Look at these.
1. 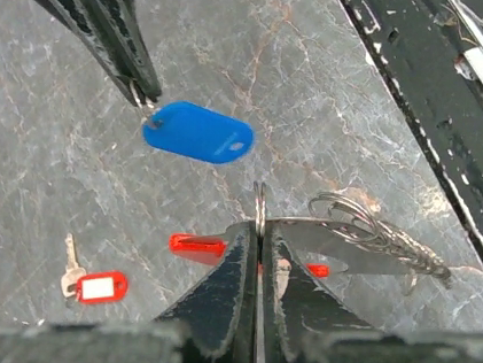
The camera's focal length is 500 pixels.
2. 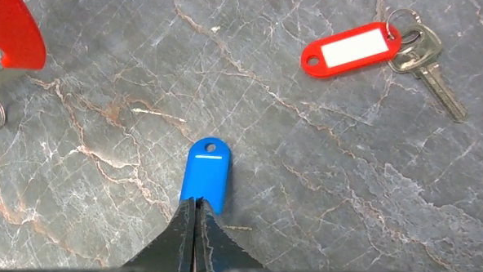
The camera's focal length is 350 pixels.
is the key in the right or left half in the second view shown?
right

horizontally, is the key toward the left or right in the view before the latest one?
left

